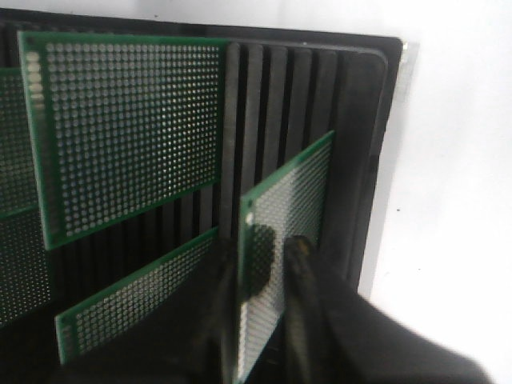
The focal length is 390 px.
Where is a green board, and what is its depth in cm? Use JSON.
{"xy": [125, 108], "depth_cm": 12.5}
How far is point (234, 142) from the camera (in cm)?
16.6
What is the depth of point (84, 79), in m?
0.112
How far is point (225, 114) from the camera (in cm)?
16.4
